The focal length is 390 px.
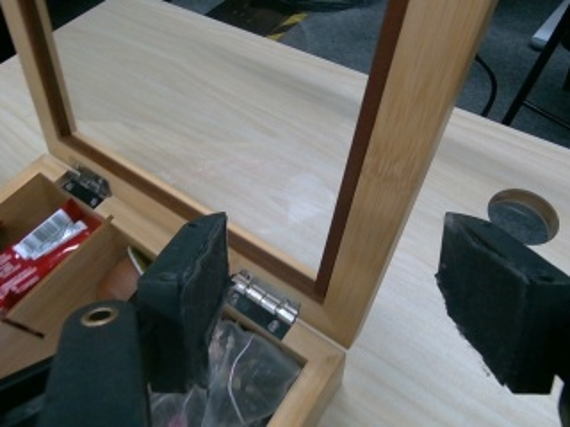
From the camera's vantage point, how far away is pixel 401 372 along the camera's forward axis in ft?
0.76

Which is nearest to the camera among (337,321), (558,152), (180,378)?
(180,378)

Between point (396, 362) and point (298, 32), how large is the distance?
19.6 cm

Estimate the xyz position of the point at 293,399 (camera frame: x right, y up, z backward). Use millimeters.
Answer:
(4, -78, -162)

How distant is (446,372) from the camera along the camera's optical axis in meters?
0.23

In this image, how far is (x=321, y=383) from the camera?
0.17 m

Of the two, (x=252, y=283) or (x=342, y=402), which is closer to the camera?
(x=252, y=283)

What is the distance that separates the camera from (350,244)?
14.2 centimetres

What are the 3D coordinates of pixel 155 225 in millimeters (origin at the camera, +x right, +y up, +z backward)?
(-71, -6, -217)

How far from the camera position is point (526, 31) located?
4.543 feet

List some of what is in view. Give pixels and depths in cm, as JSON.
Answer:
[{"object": "upright lid", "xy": [405, 134], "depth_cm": 10.9}]

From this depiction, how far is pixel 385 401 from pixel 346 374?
0.088ft

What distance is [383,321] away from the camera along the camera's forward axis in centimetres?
25.0

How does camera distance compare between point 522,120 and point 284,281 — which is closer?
point 284,281

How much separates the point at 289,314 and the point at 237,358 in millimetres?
32

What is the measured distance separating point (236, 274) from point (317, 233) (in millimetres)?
54

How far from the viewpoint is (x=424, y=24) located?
9.3 centimetres

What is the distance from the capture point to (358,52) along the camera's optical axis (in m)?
0.12
